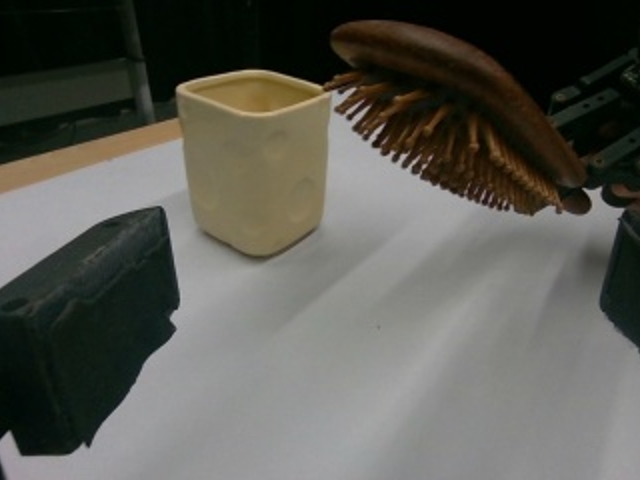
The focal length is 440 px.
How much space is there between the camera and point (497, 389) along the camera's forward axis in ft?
0.78

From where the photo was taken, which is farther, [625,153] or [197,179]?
[197,179]

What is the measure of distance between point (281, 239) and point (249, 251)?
2.4 centimetres

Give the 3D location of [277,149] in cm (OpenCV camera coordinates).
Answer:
(-2.6, -5.6, 27.1)

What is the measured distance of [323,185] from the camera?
329 millimetres

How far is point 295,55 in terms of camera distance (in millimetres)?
1435

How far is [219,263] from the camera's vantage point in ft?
1.05

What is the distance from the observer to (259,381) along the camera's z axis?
0.781 feet

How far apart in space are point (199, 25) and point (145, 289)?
2.26m

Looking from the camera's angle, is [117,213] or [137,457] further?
[117,213]

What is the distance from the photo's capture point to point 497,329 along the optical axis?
27.5 centimetres

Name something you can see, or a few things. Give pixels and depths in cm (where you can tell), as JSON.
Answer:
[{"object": "brush", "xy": [455, 111]}, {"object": "cup", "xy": [255, 159], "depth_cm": 26.9}]

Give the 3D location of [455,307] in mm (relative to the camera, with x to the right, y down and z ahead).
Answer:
(93, 46, 291)

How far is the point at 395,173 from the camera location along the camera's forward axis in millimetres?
452

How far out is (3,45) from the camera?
5.161ft

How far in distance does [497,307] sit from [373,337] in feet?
0.31

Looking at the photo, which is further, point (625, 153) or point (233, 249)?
point (233, 249)

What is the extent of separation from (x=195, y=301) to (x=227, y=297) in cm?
2.0
